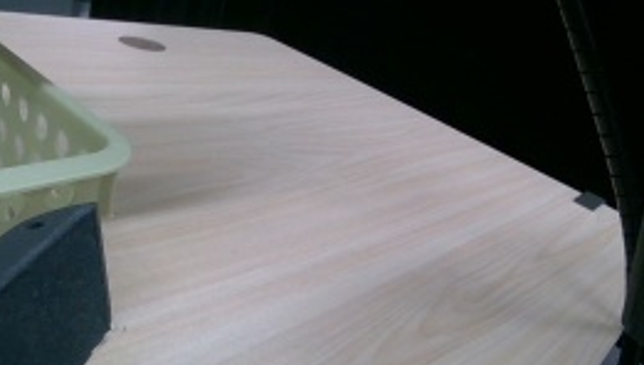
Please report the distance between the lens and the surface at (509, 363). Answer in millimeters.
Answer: Roughly 264 millimeters.
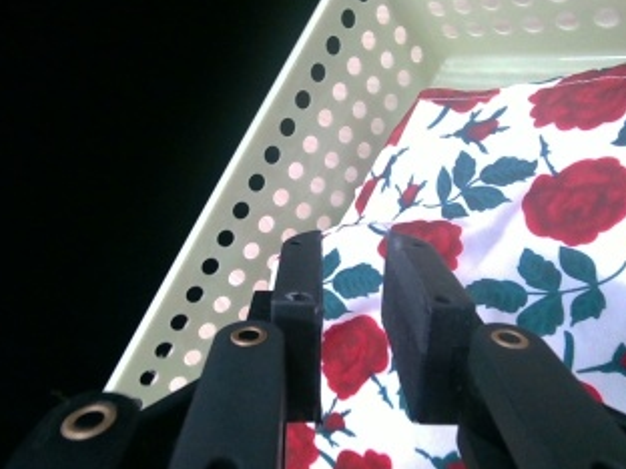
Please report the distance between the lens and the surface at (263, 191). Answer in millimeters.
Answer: Roughly 211 millimeters.
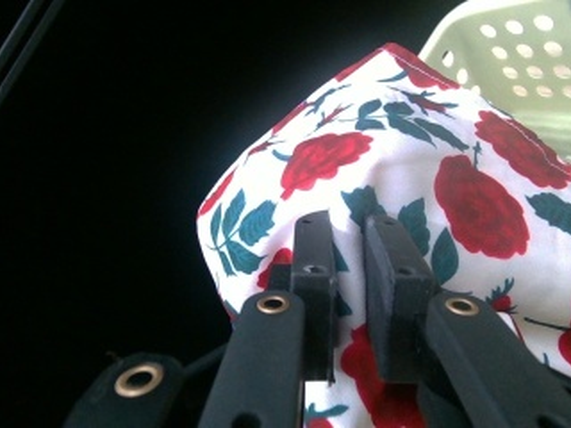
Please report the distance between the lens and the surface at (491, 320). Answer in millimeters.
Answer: Roughly 62 millimeters.
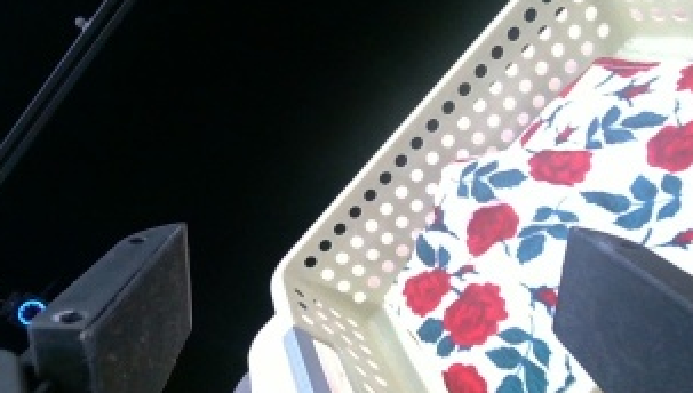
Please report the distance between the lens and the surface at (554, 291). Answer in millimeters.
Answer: Roughly 228 millimeters.
